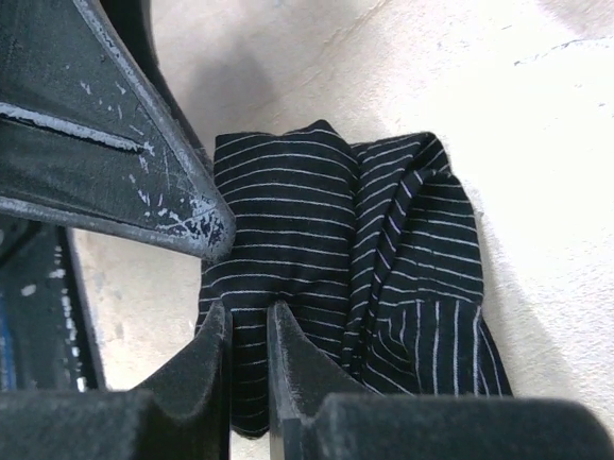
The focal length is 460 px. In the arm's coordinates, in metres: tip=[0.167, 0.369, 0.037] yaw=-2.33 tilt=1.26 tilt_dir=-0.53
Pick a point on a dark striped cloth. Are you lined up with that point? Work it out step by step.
Dark striped cloth: at (356, 246)
Going straight down, the gripper lands at: (300, 322)
Offset right in the picture ≈ 0.032 m
Offset up in the picture ≈ 0.018 m
Picture right, in the arm's axes = (cos(yaw), sin(yaw)) = (cos(-2.33), sin(-2.33)) = (-0.688, -0.725)
Picture up, in the arm's axes = (-sin(yaw), cos(yaw)) = (0.725, -0.688)
Move = offset right × picture right + offset up × picture up = 0.032 × (-0.688, -0.725) + 0.018 × (0.725, -0.688) = (-0.009, -0.036) m
Goal = tip + move = (0.167, 0.369) + (-0.009, -0.036) = (0.158, 0.333) m
Length of the move = √((-0.009)² + (-0.036)²) = 0.037 m
Lined up (within 0.02 m)? 0.037 ≥ 0.02, so no
